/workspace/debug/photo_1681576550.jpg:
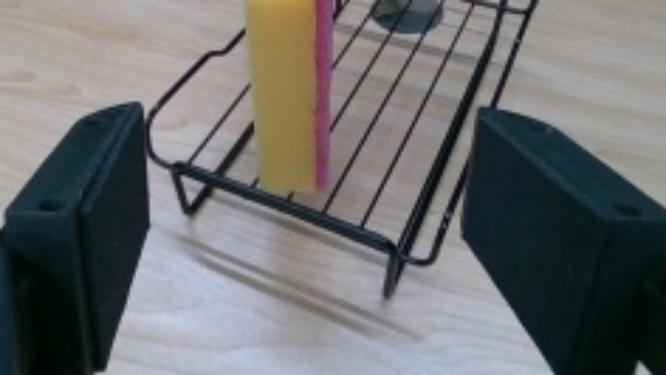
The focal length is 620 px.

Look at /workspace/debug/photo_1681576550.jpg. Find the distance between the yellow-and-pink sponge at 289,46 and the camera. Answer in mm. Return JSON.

{"answer_mm": 213}

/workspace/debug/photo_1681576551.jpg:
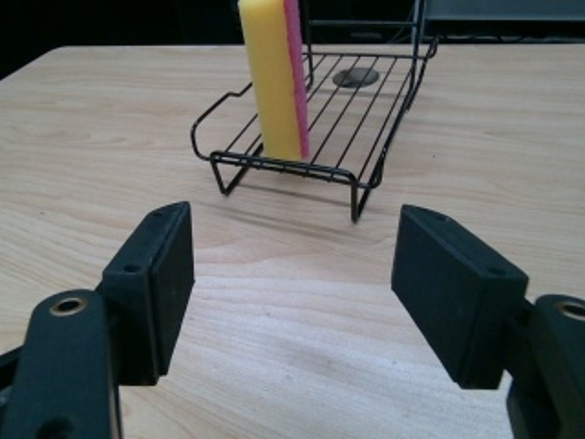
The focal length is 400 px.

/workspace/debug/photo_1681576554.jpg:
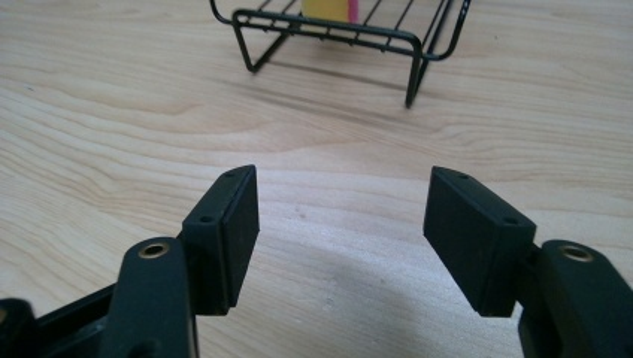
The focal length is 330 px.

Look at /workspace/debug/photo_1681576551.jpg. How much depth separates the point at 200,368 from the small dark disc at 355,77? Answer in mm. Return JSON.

{"answer_mm": 217}

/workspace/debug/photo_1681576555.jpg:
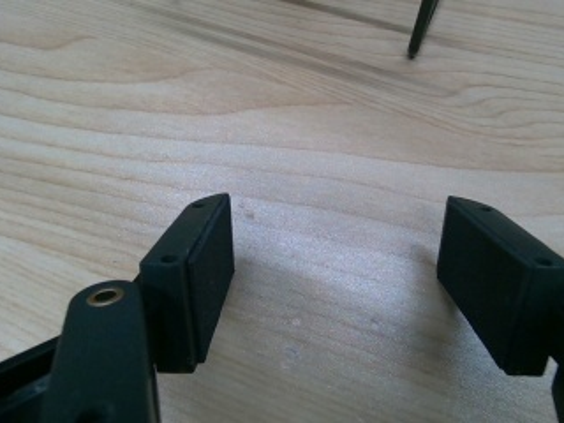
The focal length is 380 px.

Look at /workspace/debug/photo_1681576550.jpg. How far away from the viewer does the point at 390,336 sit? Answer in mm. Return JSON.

{"answer_mm": 276}

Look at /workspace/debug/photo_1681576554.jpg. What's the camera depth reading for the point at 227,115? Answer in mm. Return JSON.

{"answer_mm": 199}

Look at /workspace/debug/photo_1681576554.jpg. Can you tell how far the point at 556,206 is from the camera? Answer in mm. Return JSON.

{"answer_mm": 144}

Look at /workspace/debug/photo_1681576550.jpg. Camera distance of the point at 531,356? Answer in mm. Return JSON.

{"answer_mm": 273}

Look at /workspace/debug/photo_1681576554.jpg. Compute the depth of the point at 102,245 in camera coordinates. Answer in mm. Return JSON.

{"answer_mm": 155}

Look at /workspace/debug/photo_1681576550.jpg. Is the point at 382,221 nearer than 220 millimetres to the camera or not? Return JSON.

{"answer": false}

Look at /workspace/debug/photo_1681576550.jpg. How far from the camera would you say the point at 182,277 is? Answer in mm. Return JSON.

{"answer_mm": 290}

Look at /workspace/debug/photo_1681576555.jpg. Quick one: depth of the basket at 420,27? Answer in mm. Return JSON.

{"answer_mm": 134}

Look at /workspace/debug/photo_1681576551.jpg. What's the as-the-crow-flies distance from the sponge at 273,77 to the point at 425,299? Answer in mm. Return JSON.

{"answer_mm": 183}

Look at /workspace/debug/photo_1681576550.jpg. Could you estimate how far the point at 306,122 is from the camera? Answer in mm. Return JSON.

{"answer_mm": 241}

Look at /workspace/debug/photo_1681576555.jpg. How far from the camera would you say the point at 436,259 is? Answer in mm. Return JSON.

{"answer_mm": 106}

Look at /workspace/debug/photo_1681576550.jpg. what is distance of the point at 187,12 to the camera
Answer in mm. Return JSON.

{"answer_mm": 425}

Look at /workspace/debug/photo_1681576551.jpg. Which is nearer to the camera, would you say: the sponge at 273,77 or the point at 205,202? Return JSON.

{"answer": "sponge at 273,77"}

